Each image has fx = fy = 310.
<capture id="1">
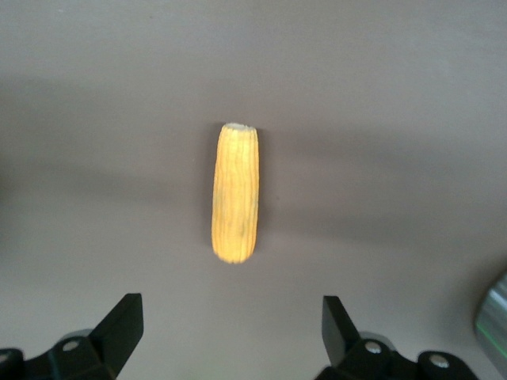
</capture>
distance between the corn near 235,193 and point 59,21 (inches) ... 9.4
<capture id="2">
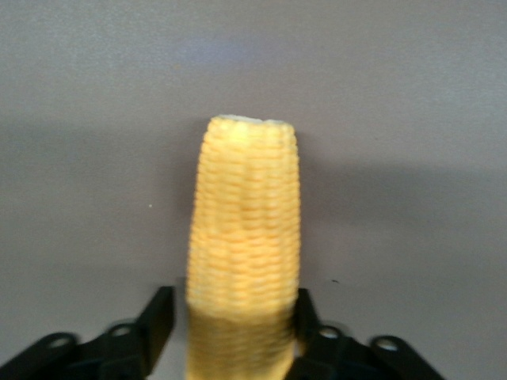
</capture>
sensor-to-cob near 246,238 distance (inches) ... 4.9
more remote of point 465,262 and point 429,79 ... point 465,262
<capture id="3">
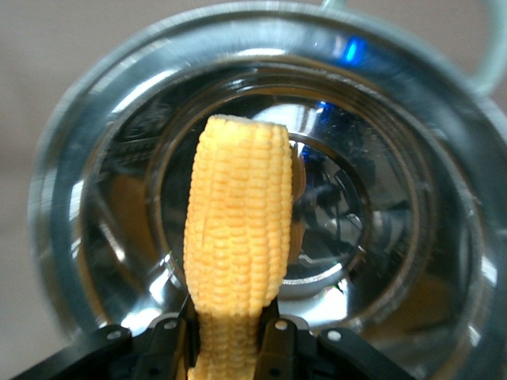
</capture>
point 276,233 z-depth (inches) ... 4.9
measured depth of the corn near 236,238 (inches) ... 4.7
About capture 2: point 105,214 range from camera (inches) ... 6.2
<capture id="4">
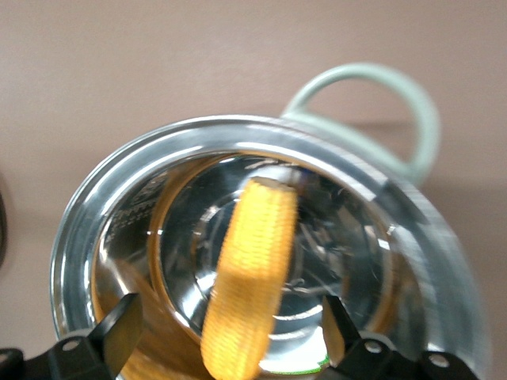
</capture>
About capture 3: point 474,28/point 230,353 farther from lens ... point 474,28
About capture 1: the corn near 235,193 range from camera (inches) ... 12.3
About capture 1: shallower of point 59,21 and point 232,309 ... point 59,21
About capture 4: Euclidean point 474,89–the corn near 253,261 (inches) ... 8.5
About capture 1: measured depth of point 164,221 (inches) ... 14.8
